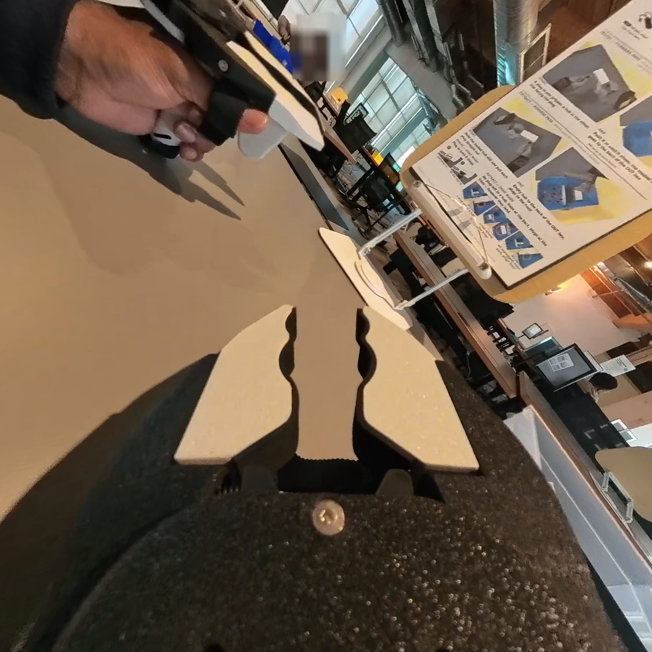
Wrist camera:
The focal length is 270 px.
Estimate, in the real 3D scene, the distance from the spot at 56,331 to the spot at 85,227. -> Straight line: 3.1 inches.
For the spot at 595,467 and the spot at 604,149, which is farther from the camera? -> The spot at 595,467 is more distant.
What depth would a depth sensor at the camera report for the spot at 85,227? -> 6.6 inches, roughly.
camera to the spot at 56,331 distance pls -> It's roughly 5.0 inches from the lens.
